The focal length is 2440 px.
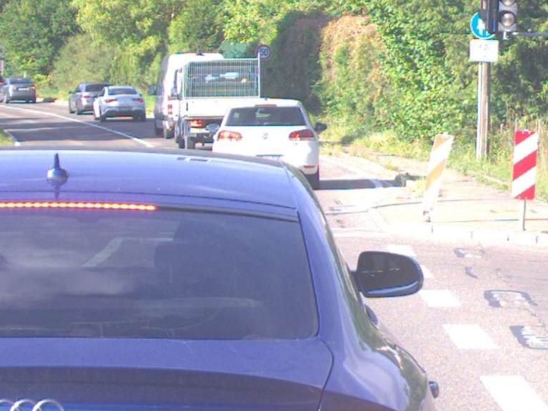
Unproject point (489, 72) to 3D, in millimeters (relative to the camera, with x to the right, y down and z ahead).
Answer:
(4823, -2963, 54294)

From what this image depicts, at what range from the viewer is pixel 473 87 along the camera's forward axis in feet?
182

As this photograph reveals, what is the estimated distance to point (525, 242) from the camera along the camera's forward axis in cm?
2626

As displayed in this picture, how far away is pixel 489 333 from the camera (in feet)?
52.7

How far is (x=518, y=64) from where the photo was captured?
5226 centimetres

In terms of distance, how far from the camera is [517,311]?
17784 mm

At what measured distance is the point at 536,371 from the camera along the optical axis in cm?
1395

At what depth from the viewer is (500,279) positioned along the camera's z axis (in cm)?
2097

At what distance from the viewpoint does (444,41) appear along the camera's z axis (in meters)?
56.1

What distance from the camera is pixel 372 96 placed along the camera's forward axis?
72.5m
